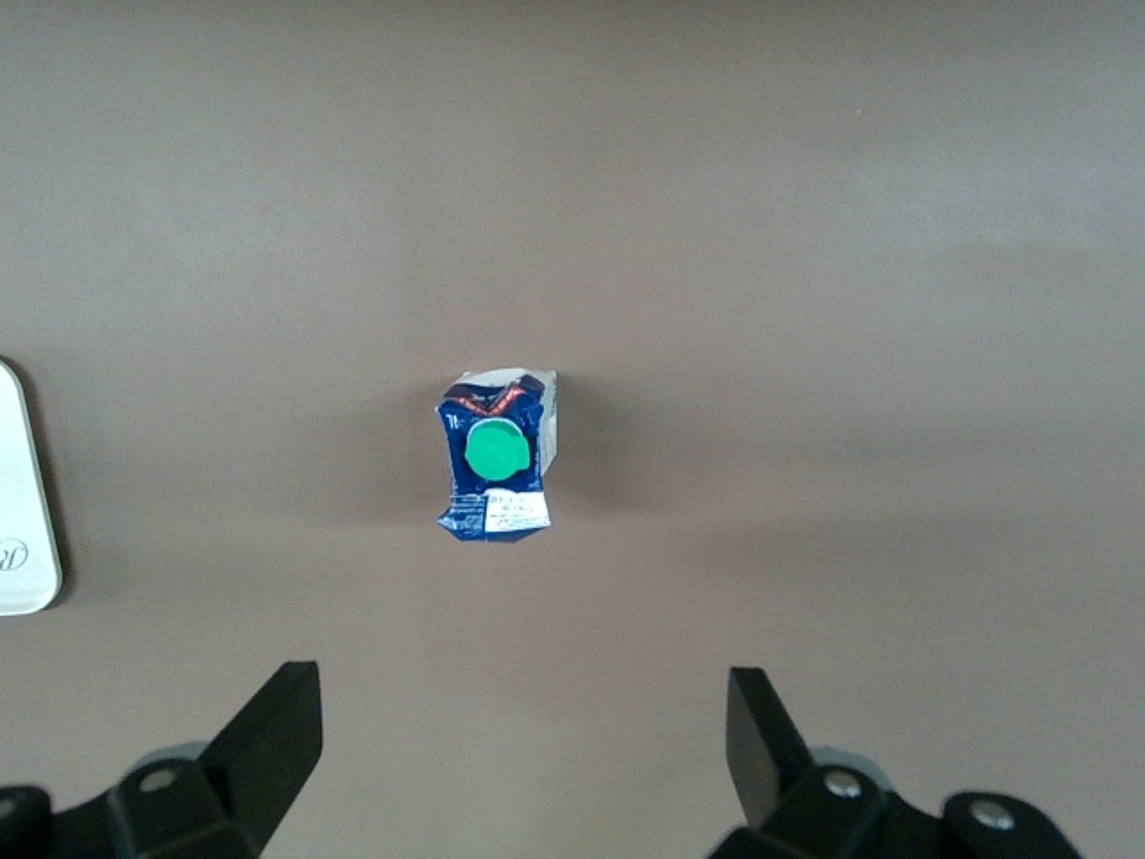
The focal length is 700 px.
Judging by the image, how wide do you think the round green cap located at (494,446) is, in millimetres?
34mm
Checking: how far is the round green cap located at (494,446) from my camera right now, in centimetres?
37.0cm
